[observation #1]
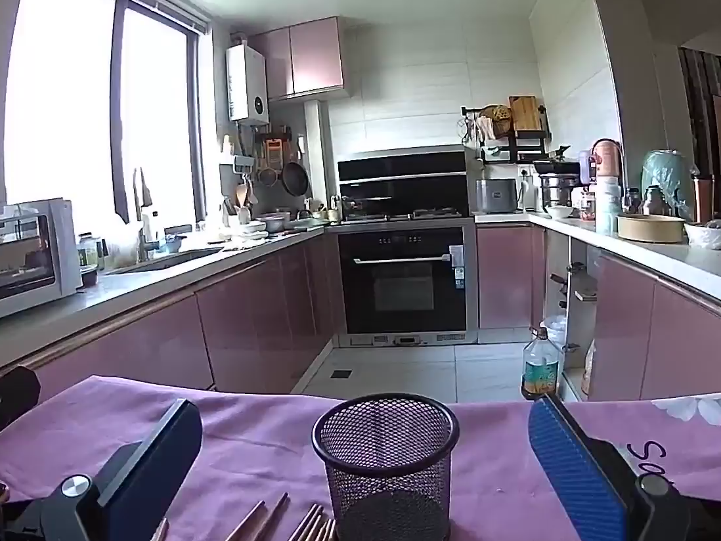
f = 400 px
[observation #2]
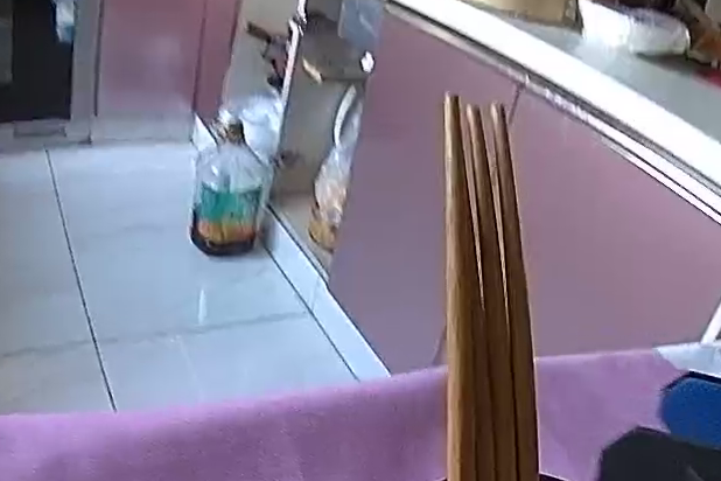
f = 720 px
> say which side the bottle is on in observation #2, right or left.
Left.
